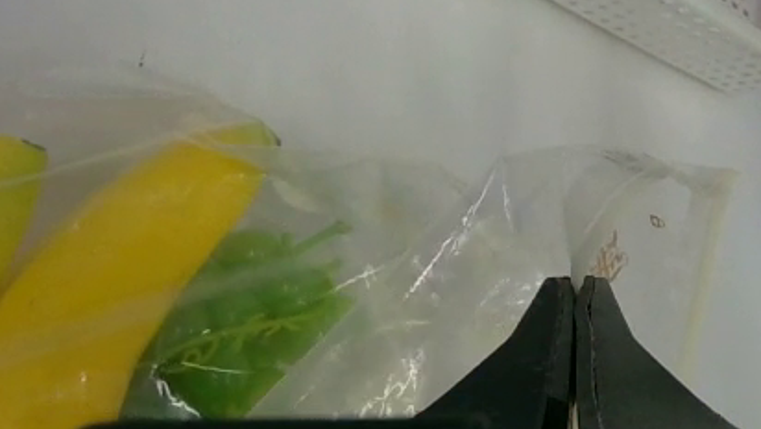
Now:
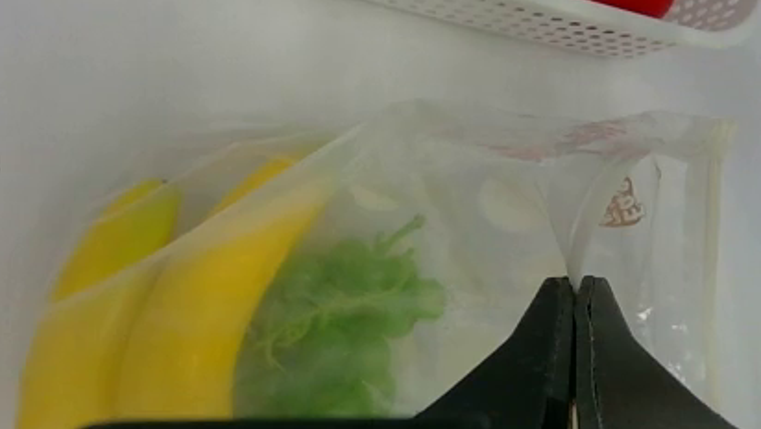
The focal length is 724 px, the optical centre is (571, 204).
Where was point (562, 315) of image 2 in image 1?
on the gripper
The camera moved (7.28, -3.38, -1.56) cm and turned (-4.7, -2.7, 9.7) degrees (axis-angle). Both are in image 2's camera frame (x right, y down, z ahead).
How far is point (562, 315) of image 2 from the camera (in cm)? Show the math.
Match in image 1: it moves with the camera, so can't triangulate
Depth ≈ 12.0 cm
